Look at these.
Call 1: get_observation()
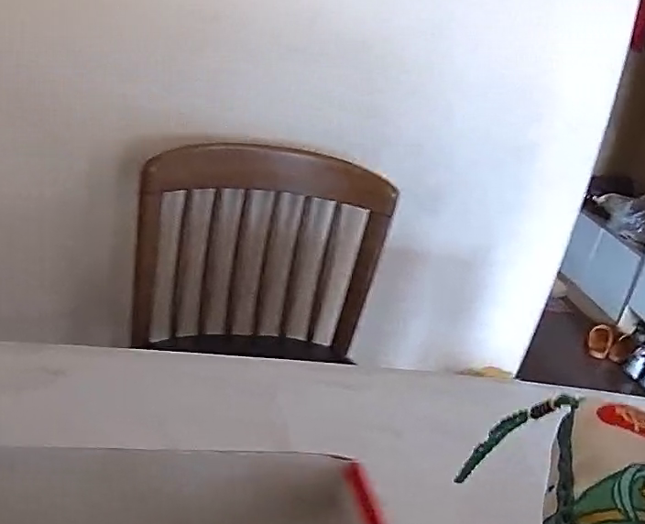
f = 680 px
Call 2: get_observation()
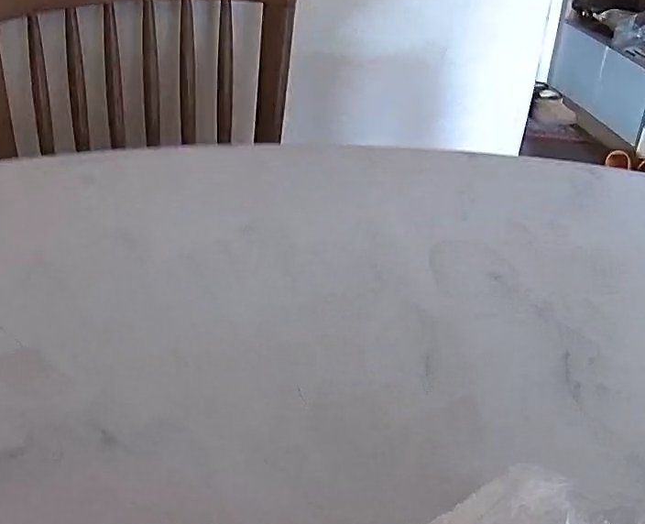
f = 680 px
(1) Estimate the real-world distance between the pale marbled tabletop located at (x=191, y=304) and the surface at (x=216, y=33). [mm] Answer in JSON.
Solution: {"result_mm": 768}
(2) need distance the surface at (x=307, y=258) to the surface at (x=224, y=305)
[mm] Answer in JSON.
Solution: {"result_mm": 52}
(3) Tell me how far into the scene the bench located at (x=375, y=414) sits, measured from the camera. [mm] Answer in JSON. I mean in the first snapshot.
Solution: {"result_mm": 566}
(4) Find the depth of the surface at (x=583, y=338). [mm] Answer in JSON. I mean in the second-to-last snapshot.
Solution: {"result_mm": 2813}
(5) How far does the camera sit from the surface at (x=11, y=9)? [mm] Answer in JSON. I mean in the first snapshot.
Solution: {"result_mm": 964}
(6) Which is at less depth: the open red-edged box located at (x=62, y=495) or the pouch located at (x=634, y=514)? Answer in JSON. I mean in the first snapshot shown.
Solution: {"result": "pouch"}
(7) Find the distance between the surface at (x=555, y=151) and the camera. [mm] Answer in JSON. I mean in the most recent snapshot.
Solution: {"result_mm": 2548}
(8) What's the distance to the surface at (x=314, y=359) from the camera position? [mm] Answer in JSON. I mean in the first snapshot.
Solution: {"result_mm": 1258}
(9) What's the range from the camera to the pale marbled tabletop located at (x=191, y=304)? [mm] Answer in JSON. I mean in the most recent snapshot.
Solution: {"result_mm": 276}
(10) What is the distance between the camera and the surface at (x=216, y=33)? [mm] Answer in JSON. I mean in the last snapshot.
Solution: {"result_mm": 953}
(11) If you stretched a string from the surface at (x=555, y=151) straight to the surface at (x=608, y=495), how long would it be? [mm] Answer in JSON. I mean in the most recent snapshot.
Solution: {"result_mm": 2514}
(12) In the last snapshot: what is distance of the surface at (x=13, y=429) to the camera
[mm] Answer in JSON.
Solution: {"result_mm": 210}
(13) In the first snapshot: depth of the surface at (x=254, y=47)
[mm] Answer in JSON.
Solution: {"result_mm": 1125}
